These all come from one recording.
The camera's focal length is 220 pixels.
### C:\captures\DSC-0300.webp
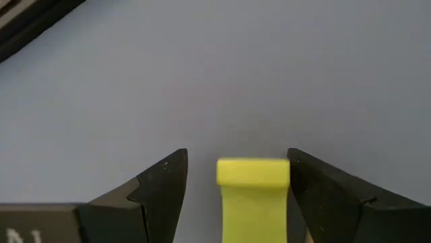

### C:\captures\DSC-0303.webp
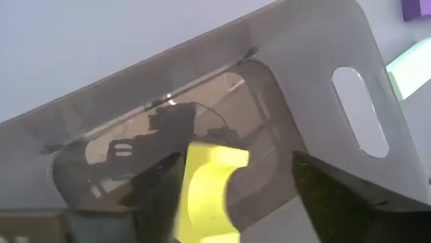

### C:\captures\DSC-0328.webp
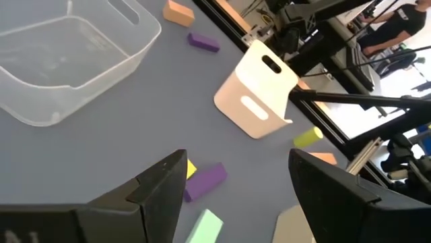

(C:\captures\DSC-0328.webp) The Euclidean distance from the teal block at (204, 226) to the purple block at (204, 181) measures 6.0 centimeters.
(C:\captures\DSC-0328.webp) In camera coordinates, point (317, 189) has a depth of 8.0 centimeters.
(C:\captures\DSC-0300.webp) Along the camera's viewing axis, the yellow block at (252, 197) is 9.6 centimeters out.
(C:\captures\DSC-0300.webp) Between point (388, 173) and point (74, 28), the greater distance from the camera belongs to point (74, 28).
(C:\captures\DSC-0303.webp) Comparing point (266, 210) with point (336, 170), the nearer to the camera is point (336, 170).
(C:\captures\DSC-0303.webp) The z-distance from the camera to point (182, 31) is 15.9 centimeters.
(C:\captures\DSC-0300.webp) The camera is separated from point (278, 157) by 11.4 centimeters.
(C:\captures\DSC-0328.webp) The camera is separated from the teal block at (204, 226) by 26.2 centimeters.
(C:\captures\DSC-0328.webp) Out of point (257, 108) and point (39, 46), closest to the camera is point (39, 46).
